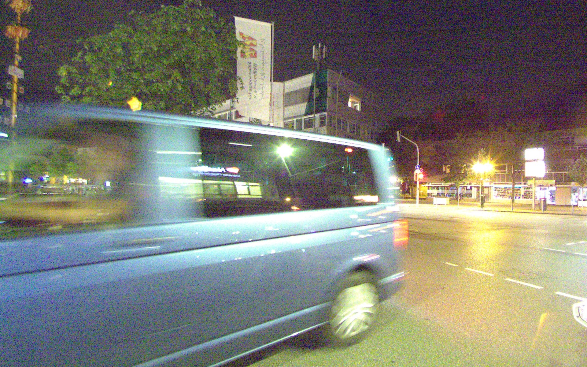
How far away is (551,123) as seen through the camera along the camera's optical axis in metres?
45.7

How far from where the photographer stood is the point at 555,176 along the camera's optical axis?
42409 mm

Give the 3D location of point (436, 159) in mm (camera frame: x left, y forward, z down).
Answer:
(-21402, 45813, -3771)

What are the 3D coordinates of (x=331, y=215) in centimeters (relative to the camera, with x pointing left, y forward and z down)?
(-31, 258, 25)

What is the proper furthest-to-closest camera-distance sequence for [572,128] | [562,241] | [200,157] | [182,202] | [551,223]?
[572,128], [551,223], [562,241], [200,157], [182,202]

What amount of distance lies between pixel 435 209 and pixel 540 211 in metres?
7.32

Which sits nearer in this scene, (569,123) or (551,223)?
(551,223)

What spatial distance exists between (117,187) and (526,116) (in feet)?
158

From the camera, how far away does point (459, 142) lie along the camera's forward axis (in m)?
42.3

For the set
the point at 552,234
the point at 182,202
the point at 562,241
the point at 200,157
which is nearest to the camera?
the point at 182,202

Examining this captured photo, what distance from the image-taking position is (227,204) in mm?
2014

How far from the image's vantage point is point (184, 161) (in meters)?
2.26

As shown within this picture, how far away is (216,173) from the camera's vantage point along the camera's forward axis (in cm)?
197

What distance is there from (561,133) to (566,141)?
48.2 inches

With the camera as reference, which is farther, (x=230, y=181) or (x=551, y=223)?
(x=551, y=223)

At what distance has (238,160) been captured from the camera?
2.09 m

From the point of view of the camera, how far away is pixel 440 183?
53.1 m

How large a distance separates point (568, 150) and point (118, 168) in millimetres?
55727

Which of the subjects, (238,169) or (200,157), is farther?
(200,157)

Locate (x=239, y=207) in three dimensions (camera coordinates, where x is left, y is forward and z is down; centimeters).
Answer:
(38, 204, 14)

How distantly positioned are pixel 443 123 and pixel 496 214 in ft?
167

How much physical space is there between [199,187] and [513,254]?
753 centimetres

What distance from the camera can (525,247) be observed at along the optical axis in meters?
7.76
